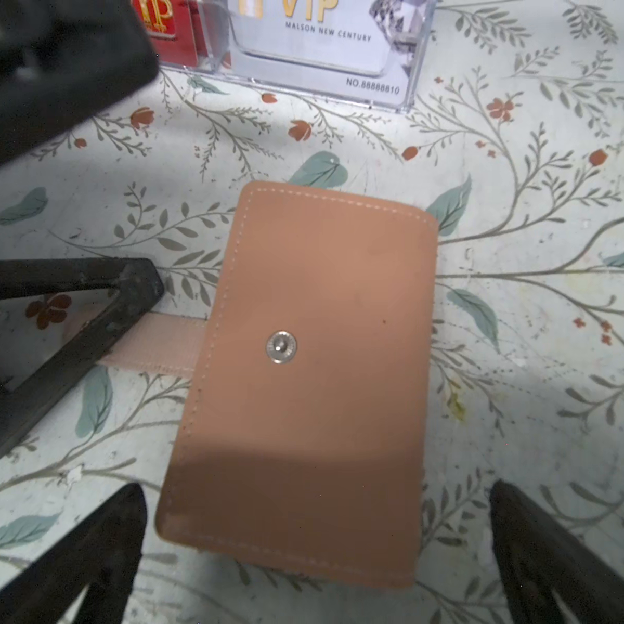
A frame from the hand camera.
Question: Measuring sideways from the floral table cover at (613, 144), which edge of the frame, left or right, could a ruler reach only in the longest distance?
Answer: Left

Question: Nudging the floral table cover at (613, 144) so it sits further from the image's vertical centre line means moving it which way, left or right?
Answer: Right

